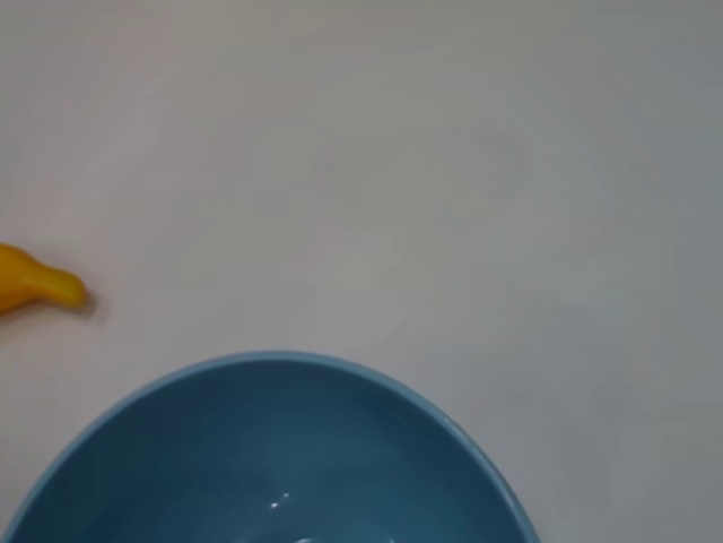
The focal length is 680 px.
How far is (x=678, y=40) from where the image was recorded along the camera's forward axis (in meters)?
0.350

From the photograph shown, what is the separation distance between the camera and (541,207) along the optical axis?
319 millimetres

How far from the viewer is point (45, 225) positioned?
1.145ft

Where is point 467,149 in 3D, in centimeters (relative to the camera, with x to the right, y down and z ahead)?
(4.8, -6.1, 33.7)

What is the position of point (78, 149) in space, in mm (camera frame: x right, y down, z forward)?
(-155, -66, 367)

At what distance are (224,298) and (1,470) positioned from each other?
0.118 meters

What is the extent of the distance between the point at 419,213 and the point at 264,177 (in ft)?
0.267

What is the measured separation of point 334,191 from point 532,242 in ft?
0.321

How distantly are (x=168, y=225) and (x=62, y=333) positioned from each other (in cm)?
7.0

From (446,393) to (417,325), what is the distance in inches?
1.29

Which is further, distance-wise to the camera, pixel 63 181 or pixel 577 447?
pixel 63 181

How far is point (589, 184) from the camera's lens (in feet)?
1.053

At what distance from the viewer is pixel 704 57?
0.344 metres

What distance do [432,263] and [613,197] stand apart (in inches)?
3.51

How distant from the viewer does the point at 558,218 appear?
315 mm

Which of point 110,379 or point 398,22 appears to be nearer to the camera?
point 110,379

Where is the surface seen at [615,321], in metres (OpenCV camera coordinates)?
(0.104, 0.021, 0.291)

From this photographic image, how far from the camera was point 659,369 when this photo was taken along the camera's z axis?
281 mm

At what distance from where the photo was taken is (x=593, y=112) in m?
0.338

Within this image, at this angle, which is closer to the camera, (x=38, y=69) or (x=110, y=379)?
(x=110, y=379)

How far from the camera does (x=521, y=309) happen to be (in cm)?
29.8
